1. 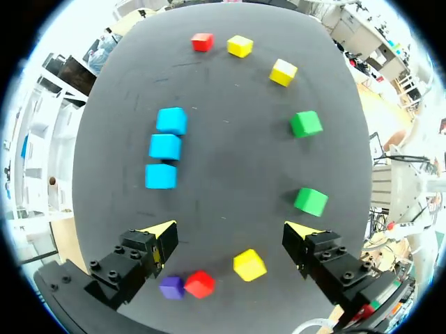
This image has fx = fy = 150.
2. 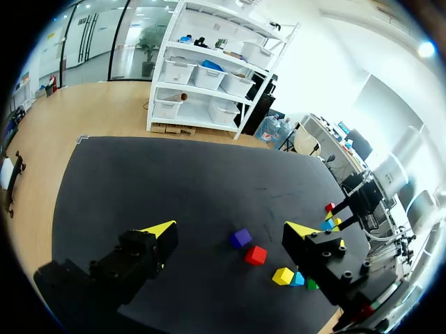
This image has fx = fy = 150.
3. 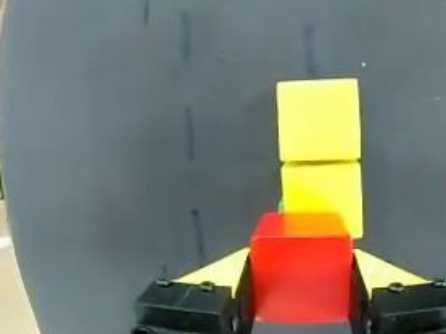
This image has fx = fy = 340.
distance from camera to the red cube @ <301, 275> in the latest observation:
102 mm
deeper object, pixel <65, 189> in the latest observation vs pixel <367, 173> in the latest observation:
pixel <65, 189> in the latest observation
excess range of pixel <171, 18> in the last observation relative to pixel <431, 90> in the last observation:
41 mm
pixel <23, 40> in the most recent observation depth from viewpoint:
267 mm
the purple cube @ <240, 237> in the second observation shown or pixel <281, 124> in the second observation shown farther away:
pixel <281, 124> in the second observation shown
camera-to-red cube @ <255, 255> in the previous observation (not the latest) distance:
244 mm
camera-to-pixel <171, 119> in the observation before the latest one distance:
1425 mm
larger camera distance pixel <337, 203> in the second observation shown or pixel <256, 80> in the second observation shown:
pixel <256, 80> in the second observation shown
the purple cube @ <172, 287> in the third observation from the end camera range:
156 mm
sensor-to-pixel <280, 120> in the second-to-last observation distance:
2179 mm
